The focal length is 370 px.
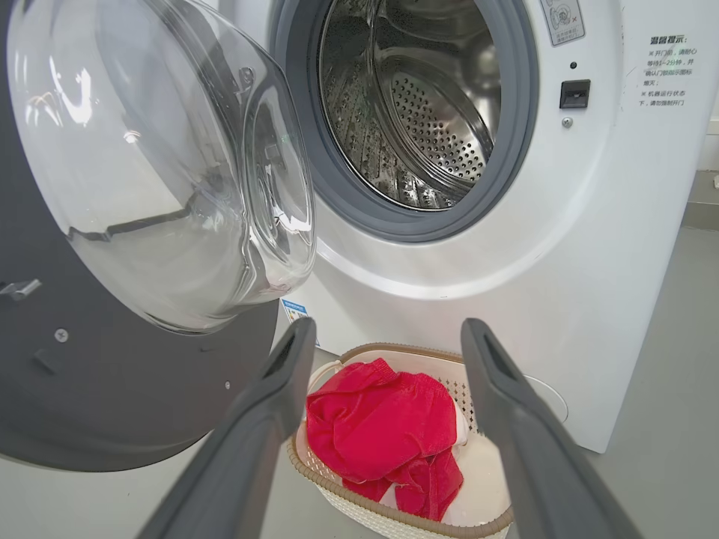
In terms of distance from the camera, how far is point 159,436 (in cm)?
25.8

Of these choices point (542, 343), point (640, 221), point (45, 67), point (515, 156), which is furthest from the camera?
point (542, 343)

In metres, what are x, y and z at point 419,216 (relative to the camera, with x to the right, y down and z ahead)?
(0.080, -0.070, 0.501)

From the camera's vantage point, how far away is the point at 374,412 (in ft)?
1.646

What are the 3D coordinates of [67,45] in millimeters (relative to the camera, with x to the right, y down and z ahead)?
(-163, -126, 215)

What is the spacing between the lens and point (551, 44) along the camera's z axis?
31.6 centimetres

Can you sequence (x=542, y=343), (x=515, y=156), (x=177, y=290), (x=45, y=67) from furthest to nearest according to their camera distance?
(x=542, y=343) > (x=515, y=156) > (x=177, y=290) > (x=45, y=67)

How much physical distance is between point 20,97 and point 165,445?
231 millimetres

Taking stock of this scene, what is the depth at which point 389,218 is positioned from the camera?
0.535 meters

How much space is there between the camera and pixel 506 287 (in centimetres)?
43.4

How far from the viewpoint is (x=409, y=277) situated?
0.545 metres

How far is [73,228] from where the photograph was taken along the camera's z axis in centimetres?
21.6

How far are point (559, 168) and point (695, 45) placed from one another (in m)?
0.131

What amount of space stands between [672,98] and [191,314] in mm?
402

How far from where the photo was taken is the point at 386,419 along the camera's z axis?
48.0 centimetres

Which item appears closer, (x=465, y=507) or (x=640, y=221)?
(x=640, y=221)

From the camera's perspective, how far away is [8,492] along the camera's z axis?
2.086 ft

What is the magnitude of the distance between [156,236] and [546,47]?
1.137 feet

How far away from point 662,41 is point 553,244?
184 mm

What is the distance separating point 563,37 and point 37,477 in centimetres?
102.4

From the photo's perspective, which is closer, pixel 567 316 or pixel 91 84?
pixel 91 84

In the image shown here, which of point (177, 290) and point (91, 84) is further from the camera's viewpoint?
point (177, 290)

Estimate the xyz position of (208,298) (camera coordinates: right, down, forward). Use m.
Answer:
(-0.120, 0.024, 0.295)
